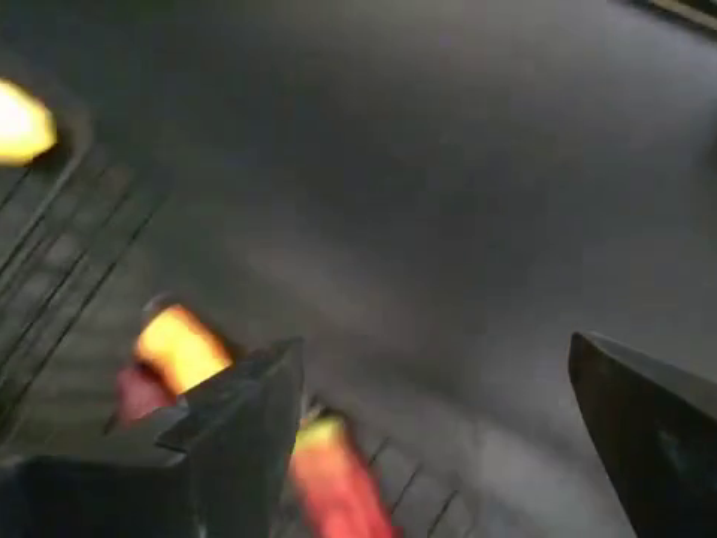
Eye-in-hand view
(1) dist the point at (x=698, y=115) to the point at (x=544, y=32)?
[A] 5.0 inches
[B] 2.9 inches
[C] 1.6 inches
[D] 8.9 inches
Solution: A
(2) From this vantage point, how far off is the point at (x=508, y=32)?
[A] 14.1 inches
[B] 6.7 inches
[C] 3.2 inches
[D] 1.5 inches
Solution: A
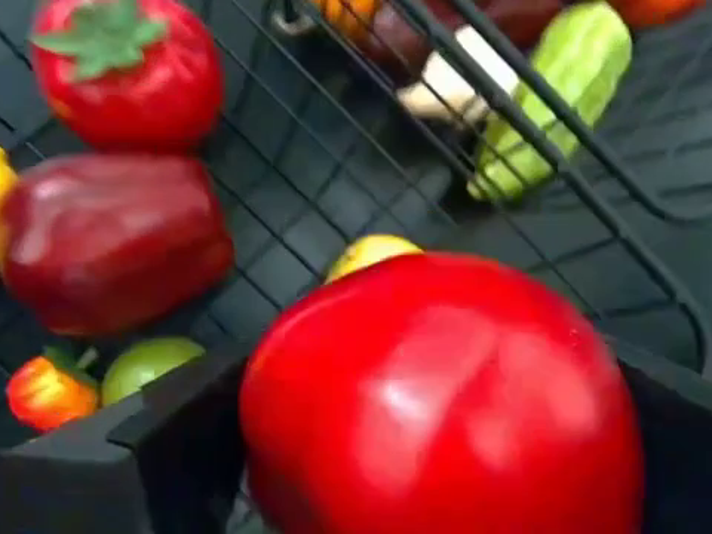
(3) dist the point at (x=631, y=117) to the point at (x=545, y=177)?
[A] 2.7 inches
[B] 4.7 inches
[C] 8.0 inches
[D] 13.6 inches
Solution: B
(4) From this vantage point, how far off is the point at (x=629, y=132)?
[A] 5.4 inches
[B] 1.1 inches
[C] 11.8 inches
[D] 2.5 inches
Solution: C
